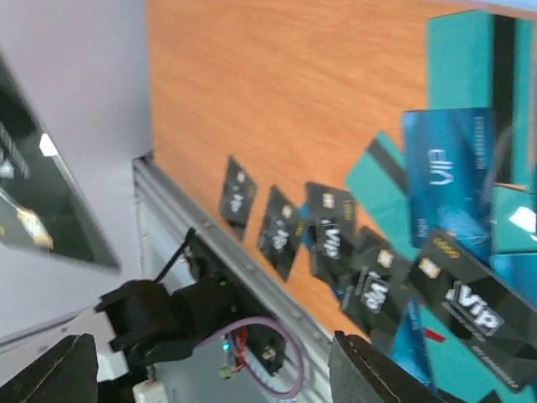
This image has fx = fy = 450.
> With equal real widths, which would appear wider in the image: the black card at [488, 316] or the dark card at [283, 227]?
The black card.
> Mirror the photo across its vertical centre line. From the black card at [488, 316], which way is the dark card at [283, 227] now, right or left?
Right.
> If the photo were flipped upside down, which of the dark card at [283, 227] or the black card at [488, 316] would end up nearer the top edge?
The black card.
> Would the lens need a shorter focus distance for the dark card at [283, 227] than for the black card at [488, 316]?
No.
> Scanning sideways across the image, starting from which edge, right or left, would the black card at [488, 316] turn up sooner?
Right.
